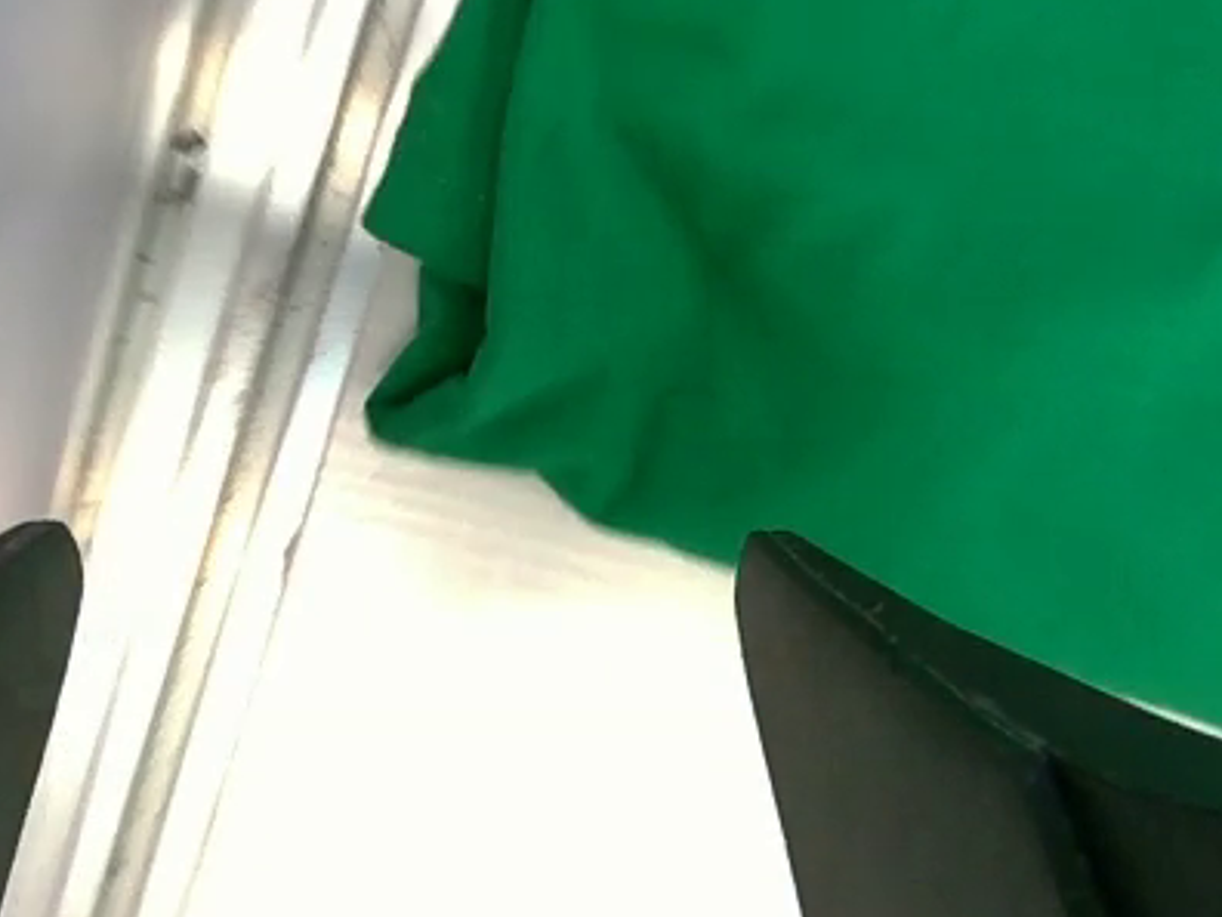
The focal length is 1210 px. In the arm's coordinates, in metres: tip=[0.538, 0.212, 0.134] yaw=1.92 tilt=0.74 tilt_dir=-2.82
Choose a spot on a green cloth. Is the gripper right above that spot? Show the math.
Green cloth: pixel (918, 171)
Spot straight below the gripper: (413, 428)
Gap right in the image ≈ 0.092 m
Gap up in the image ≈ 0.049 m
Image right, in the arm's axes = (cos(yaw), sin(yaw)) = (cos(1.92), sin(1.92)) = (-0.342, 0.940)
Image up, in the arm's axes = (-sin(yaw), cos(yaw)) = (-0.940, -0.342)
Move = gap right × image right + gap up × image up = 0.092 × (-0.342, 0.940) + 0.049 × (-0.940, -0.342) = (-0.078, 0.070) m
New position = tip + move = (0.538, 0.212) + (-0.078, 0.070) = (0.460, 0.282) m
Distance to move = √((-0.078)² + 0.070²) = 0.105 m
Lined up (within 0.02 m)? 0.105 ≥ 0.02, so no
